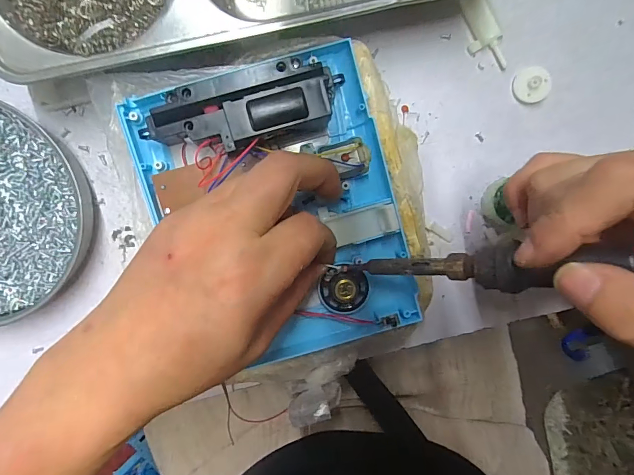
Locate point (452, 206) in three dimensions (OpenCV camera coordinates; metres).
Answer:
(0.092, -0.021, 0.264)

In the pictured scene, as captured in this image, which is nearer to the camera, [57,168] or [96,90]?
[96,90]

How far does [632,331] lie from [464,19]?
0.210m

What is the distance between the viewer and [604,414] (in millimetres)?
821

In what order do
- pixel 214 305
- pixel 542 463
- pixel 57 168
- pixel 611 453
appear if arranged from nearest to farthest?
pixel 214 305
pixel 57 168
pixel 542 463
pixel 611 453

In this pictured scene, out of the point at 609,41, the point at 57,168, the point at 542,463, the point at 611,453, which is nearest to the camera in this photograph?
the point at 57,168

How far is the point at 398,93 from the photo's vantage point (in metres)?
0.255

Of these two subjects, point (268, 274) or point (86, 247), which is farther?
point (86, 247)

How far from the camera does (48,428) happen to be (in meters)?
0.155

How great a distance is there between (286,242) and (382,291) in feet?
0.293

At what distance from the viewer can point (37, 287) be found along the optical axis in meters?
0.237

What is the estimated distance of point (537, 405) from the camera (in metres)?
0.563

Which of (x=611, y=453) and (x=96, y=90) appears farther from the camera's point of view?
(x=611, y=453)

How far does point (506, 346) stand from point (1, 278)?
40.4 cm

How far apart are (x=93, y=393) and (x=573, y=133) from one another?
318 millimetres

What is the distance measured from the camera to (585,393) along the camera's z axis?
32.52 inches

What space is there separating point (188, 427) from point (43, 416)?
0.213 meters

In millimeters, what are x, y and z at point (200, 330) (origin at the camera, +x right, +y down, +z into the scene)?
(-47, 37, 151)

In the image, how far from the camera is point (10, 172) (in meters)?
0.234

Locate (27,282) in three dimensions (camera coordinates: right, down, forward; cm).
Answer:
(-18.5, 2.9, 23.8)

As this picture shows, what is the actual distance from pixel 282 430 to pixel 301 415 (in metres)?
0.122

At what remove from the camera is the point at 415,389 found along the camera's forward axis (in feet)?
1.134

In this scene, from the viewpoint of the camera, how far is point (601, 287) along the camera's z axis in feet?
0.445
